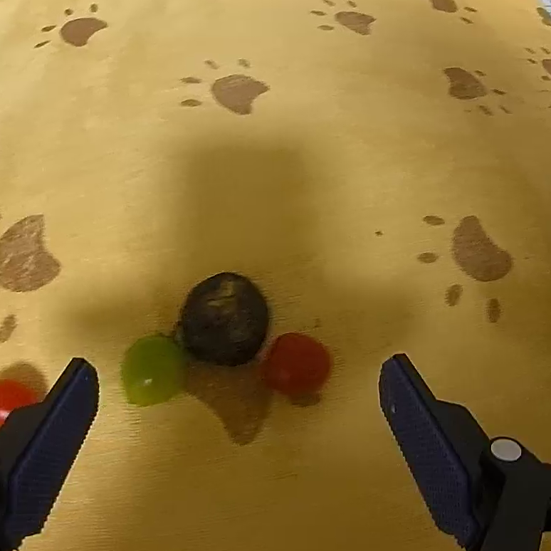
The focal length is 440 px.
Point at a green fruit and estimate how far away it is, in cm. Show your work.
Pixel: (151, 370)
Edges: (143, 337), (164, 402)
Apparent span = sqrt((164 - 143)^2 + (402 - 337)^2) = 68 px
Actual span ≈ 2.8 cm
Distance from the camera = focal length * actual span / apparent span = 440 * 2.8 / 68 = 18.1 cm
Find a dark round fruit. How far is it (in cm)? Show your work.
Pixel: (225, 319)
Edges: (213, 365), (236, 272)
Apparent span = sqrt((236 - 213)^2 + (365 - 272)^2) = 96 px
Actual span ≈ 4.2 cm
Distance from the camera = focal length * actual span / apparent span = 440 * 4.2 / 96 = 19.2 cm
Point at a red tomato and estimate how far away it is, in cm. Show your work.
Pixel: (294, 362)
Edges: (280, 394), (313, 338)
Apparent span = sqrt((313 - 280)^2 + (394 - 338)^2) = 65 px
Actual span ≈ 2.7 cm
Distance from the camera = focal length * actual span / apparent span = 440 * 2.7 / 65 = 18.3 cm
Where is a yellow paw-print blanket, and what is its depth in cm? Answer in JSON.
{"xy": [243, 145], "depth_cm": 25.9}
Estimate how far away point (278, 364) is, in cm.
17.7
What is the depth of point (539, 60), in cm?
34.9
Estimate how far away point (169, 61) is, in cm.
30.1
